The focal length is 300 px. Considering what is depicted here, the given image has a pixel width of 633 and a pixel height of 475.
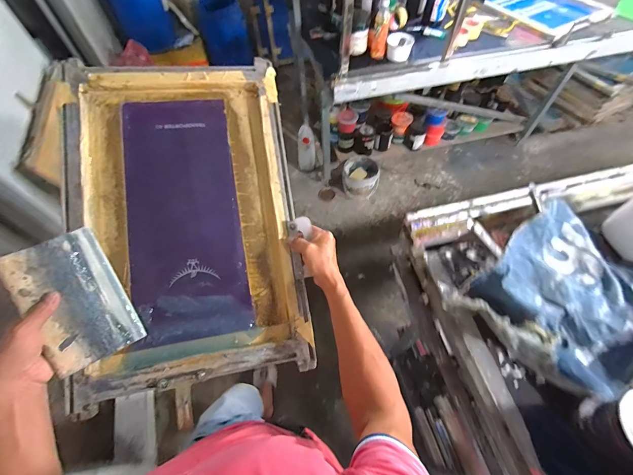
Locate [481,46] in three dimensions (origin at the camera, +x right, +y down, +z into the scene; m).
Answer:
(0.694, -0.803, 1.258)

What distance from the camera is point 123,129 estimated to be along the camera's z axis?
23.37 inches

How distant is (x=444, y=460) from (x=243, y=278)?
955mm

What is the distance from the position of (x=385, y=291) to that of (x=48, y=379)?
1319 millimetres

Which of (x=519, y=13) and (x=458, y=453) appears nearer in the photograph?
(x=458, y=453)

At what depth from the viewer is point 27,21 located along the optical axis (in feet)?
5.422

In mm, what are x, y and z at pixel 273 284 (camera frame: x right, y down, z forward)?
(-85, 94, 592)

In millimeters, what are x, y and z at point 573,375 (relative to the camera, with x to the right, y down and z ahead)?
(500, 268, 581)

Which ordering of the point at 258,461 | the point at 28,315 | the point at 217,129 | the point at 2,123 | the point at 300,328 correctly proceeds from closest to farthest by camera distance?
the point at 258,461, the point at 28,315, the point at 300,328, the point at 217,129, the point at 2,123

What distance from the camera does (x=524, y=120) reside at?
1.934 metres

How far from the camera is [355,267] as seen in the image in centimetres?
159.8

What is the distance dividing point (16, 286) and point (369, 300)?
1.337 metres

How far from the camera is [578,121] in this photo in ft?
6.059

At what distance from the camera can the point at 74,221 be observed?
0.515 metres

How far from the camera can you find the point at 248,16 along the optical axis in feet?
7.421

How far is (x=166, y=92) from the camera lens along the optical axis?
2.027 feet

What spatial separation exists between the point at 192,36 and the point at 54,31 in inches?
31.81

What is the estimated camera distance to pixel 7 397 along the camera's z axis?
1.190 feet

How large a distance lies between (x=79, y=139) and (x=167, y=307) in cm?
34.9

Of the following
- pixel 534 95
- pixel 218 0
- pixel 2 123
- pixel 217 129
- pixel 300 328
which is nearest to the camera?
pixel 300 328

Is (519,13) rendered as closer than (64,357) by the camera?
No

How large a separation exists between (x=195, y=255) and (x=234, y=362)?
0.211m

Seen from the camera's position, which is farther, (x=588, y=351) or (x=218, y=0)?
(x=218, y=0)
